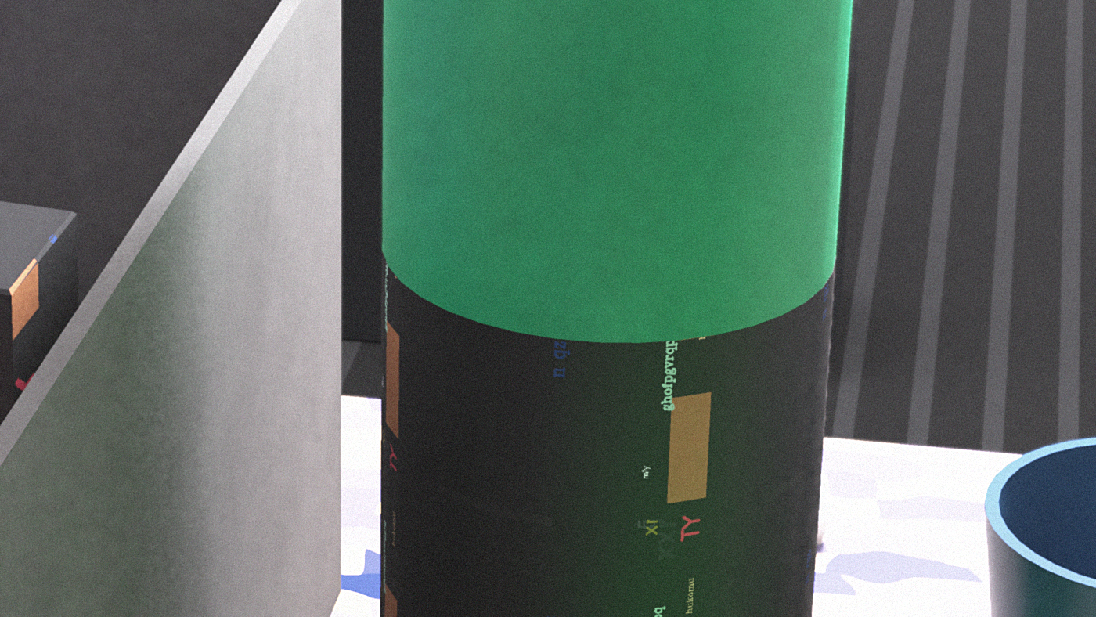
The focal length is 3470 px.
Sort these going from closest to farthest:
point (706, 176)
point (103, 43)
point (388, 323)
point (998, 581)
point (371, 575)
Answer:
point (706, 176)
point (388, 323)
point (998, 581)
point (103, 43)
point (371, 575)

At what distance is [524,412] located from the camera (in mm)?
643

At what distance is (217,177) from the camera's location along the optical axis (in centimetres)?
68.6

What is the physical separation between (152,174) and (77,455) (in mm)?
226

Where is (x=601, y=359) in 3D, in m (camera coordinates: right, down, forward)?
(0.010, 0.009, 0.636)

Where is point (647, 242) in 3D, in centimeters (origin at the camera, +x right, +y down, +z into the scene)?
(1.8, -1.2, 62.6)

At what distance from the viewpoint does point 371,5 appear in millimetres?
2673

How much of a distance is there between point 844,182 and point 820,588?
1.906m

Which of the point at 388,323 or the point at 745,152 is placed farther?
the point at 388,323

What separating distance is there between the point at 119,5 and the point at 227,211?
0.391ft

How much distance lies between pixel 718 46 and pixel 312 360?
0.212m

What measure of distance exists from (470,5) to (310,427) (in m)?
0.208

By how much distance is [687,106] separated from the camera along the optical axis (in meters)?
0.616

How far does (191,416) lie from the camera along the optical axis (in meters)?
0.682

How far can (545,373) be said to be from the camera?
2.096ft

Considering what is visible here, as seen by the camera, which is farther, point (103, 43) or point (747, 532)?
point (103, 43)

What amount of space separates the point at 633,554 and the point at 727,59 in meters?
0.099

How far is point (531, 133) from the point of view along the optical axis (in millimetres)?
620

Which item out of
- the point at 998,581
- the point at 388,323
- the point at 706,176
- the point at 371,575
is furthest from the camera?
the point at 371,575

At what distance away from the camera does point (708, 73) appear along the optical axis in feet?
2.018

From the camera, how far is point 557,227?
0.626 meters

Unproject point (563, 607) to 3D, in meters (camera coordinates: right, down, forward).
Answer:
(0.003, 0.057, 0.658)

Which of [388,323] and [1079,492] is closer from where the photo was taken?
[388,323]
